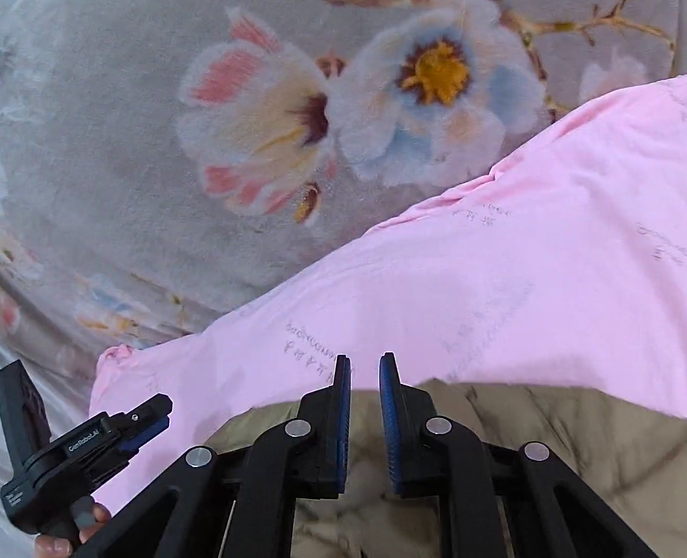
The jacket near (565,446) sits 4.6 inches from the camera.
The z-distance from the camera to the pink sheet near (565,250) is 8.3 inches.
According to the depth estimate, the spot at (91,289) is 17.0 inches from the camera.
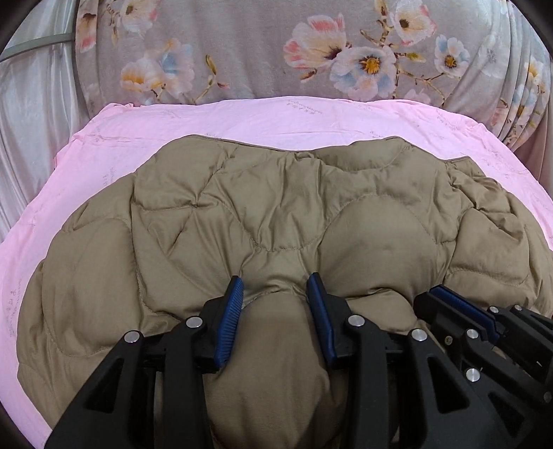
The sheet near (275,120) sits 17.2 inches from the camera.
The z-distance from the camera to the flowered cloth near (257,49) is 17.8 inches.
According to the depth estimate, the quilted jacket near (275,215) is 5.6 inches from the camera.
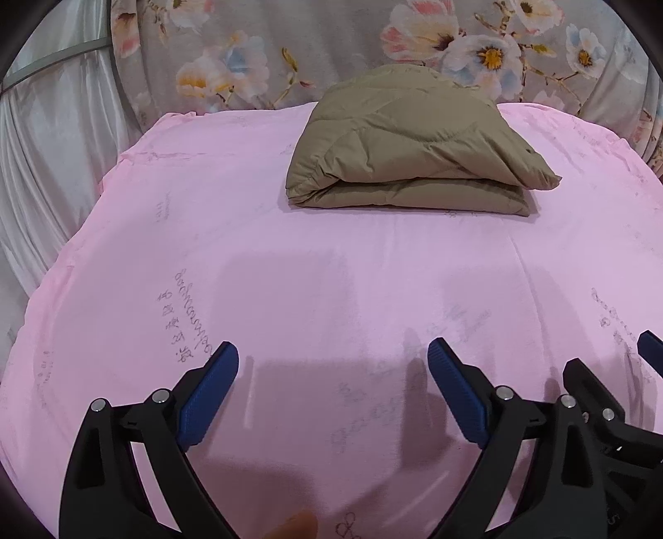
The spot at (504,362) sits 4.3 inches from the camera.
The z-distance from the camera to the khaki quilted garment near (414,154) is 7.0 inches.
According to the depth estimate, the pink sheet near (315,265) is 7.1 inches from the camera.
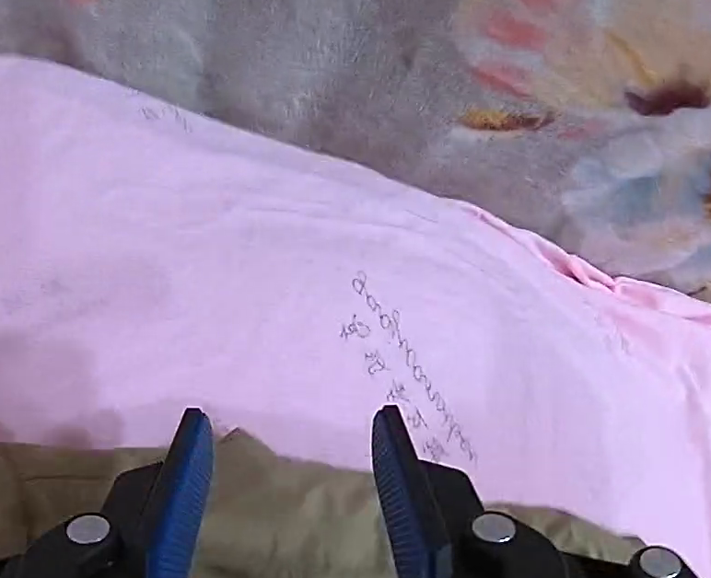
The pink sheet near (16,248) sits 8.4 inches from the camera.
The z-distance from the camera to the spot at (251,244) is 10.4 inches.
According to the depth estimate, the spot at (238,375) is 9.1 inches from the camera.
